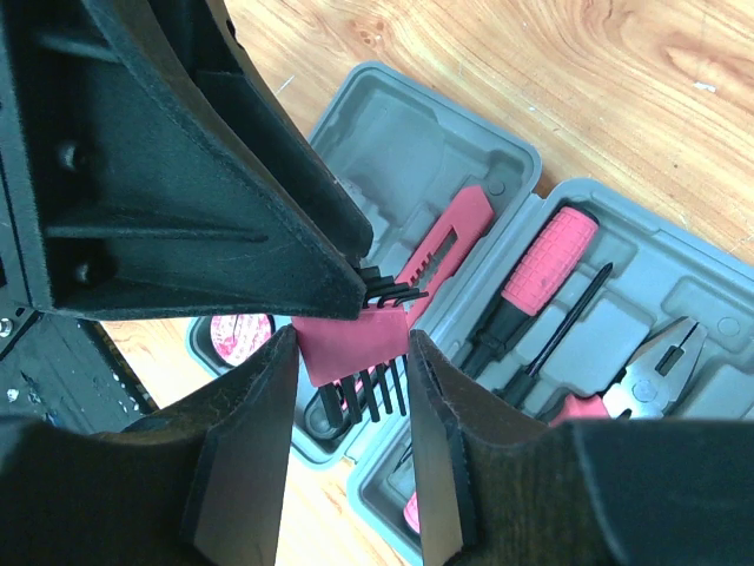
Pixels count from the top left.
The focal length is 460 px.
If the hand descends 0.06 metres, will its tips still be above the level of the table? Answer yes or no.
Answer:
Yes
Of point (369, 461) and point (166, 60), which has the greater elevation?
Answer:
Point (166, 60)
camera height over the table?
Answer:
0.253 metres
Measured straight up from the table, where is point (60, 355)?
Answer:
0.000 metres
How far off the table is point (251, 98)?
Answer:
0.143 metres
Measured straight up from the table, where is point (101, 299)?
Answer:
0.166 metres
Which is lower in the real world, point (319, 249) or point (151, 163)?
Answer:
Point (319, 249)
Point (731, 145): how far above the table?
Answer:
0.000 metres
